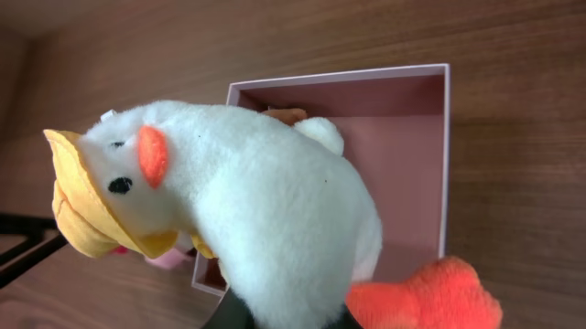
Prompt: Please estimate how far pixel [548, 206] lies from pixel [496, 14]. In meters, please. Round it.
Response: Approximately 0.19 meters

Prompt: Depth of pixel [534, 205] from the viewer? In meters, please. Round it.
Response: Approximately 0.24 meters

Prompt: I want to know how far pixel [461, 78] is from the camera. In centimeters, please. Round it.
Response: Approximately 29 centimeters

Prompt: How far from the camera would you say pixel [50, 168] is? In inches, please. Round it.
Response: Approximately 22 inches

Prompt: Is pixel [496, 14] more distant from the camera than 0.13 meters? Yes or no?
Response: Yes

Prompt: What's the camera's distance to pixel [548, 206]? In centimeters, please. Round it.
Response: Approximately 24 centimeters

